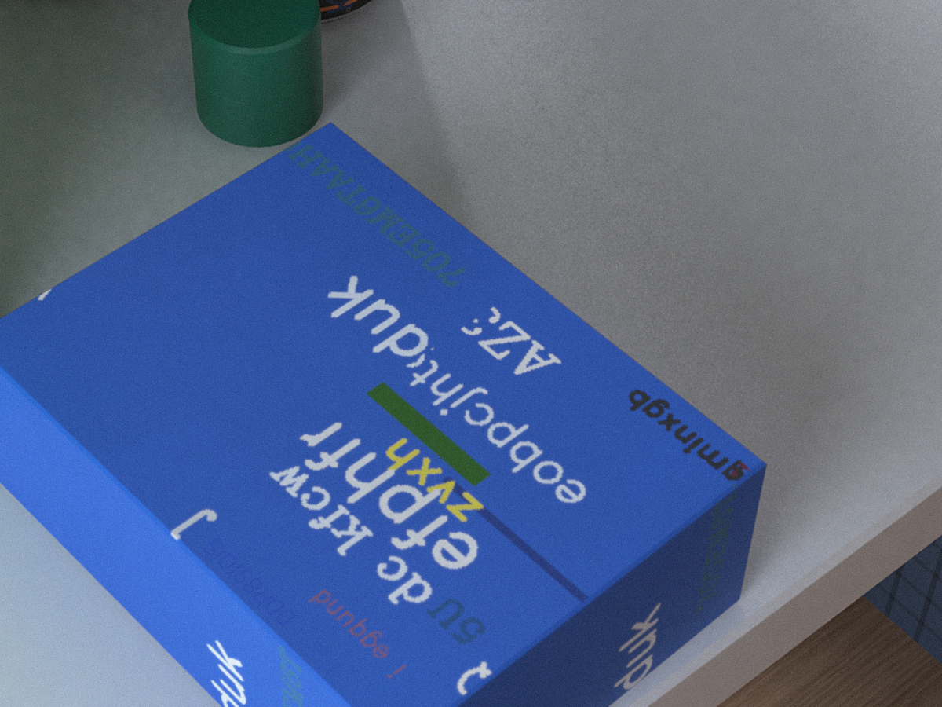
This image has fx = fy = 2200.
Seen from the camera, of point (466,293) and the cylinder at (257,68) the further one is the cylinder at (257,68).
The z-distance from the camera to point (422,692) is 437 mm.
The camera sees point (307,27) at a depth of 595 mm.
